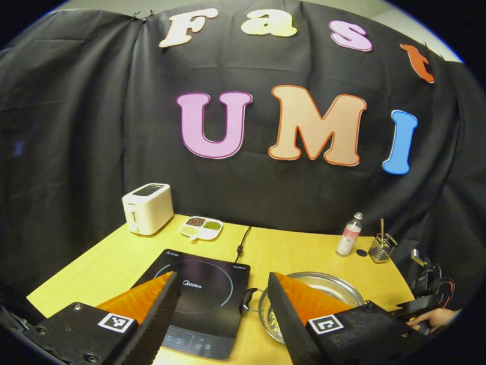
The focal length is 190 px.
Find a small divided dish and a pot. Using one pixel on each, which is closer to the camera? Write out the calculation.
Small divided dish: pixel (201, 227), depth ≈ 75.4 cm
Pot: pixel (321, 283), depth ≈ 39.5 cm
Comparison: 39.5 < 75.4
Closer: pot
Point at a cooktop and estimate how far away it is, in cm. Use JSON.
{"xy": [201, 299], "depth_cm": 36.1}
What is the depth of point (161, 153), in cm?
79.5
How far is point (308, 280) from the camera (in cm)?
40.7
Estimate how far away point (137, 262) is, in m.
0.52
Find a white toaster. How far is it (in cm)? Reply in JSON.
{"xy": [147, 207], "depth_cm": 64.1}
